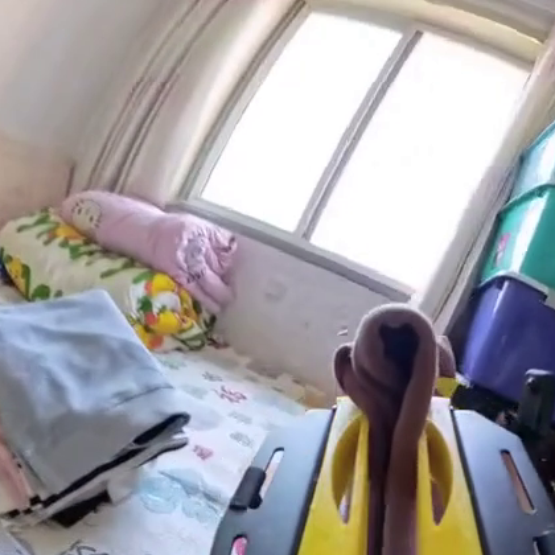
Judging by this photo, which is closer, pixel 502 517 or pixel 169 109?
pixel 502 517

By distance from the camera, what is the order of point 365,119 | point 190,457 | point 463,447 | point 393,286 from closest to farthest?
point 463,447 → point 190,457 → point 393,286 → point 365,119

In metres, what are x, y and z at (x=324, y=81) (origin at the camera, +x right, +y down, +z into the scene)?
(0.198, -1.159, 2.096)

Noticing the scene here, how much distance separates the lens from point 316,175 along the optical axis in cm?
203.8

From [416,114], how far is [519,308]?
1401mm

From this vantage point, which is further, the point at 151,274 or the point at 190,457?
the point at 151,274

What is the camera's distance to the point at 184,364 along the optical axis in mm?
1395

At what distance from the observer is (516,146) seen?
1.34 metres

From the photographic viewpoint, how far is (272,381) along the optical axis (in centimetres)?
155.6

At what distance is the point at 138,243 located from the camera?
1.50m

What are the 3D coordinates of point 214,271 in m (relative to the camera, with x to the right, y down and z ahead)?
(-0.279, -0.032, 1.702)

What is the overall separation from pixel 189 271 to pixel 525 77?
1.99m

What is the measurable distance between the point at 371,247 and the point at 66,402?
1603mm

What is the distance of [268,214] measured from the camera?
2120 mm

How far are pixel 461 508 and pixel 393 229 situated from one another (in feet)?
6.18

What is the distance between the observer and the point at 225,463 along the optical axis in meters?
0.80

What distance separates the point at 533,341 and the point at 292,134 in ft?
5.66

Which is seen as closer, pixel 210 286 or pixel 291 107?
pixel 210 286

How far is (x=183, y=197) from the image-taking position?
7.365 ft

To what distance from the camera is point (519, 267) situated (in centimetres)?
94.0

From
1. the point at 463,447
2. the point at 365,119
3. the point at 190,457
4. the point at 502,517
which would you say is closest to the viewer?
the point at 502,517

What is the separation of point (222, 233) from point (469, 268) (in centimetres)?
106.0

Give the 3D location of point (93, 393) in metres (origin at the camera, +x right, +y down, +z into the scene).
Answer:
(-0.302, 0.159, 0.555)
